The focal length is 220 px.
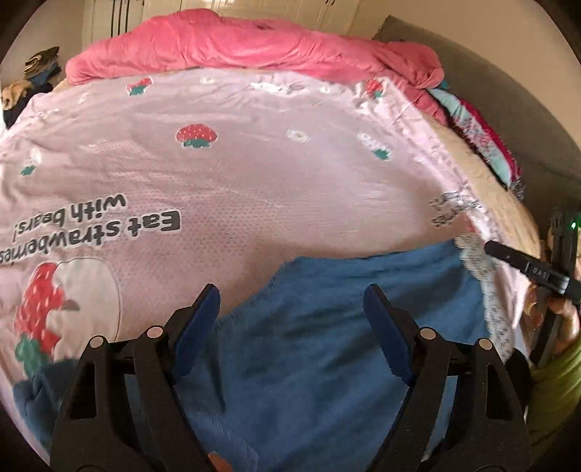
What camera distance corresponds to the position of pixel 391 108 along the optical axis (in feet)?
1.50

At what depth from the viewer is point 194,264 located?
17.1 centimetres

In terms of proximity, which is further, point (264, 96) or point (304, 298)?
point (264, 96)

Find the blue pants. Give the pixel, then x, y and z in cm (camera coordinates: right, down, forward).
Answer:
(327, 327), at (2.7, 7.0, 15.0)

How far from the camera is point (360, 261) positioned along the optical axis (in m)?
0.20

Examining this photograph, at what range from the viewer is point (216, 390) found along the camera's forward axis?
0.334 feet

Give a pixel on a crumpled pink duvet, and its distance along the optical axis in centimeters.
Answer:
(254,44), 49.0 centimeters

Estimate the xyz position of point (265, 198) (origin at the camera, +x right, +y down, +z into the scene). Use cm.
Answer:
(-2.6, -3.5, 23.3)

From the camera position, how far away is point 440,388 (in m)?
0.04

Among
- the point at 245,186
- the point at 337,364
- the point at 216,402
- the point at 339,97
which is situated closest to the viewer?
the point at 216,402

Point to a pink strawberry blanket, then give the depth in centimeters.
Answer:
[236,174], 24.1 centimeters

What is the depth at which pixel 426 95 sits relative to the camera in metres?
0.80

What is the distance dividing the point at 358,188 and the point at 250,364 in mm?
245

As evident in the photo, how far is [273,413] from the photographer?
106 millimetres

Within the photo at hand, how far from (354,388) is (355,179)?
25.3cm

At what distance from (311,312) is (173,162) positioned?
0.22 meters

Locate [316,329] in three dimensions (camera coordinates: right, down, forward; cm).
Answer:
(1.9, 7.0, 14.7)

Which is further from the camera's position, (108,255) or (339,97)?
(339,97)

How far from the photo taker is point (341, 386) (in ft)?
0.42

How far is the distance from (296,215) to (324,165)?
0.10 metres
